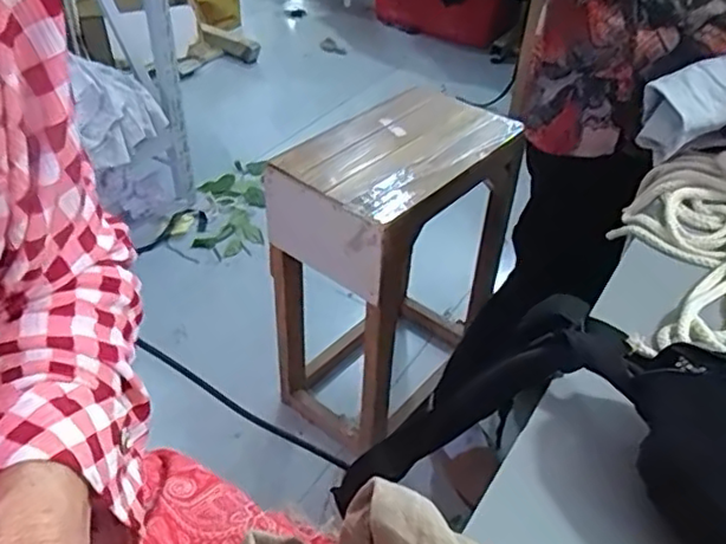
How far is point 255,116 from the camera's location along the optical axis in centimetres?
249.0

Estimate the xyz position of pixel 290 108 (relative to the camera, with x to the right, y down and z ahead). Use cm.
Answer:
(-27.4, -61.7, 252.7)

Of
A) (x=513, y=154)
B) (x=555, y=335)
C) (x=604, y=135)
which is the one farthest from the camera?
(x=513, y=154)

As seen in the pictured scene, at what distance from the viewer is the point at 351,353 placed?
1333mm

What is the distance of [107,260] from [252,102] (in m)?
2.289

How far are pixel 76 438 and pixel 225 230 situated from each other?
5.127ft

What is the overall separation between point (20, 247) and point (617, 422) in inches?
12.80

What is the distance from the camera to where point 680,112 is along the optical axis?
0.571 meters

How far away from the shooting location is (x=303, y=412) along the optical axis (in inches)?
51.56

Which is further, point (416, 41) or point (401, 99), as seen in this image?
point (416, 41)

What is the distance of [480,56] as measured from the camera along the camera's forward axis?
2600mm

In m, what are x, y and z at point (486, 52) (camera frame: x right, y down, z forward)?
(0.477, -0.846, 2.587)

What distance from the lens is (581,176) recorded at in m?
0.835

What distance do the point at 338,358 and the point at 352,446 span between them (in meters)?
0.183

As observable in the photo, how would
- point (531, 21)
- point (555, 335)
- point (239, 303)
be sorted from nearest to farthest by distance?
point (555, 335) → point (239, 303) → point (531, 21)

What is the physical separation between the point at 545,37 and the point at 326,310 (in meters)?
0.944

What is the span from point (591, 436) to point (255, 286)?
1.394 m

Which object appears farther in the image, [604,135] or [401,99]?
[401,99]

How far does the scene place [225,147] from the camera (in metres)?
2.438

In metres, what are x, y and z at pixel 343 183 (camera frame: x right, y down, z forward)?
(-0.029, -0.132, 1.004)

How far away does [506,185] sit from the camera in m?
1.109

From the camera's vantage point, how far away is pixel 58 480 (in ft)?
0.802

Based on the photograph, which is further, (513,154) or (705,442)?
(513,154)
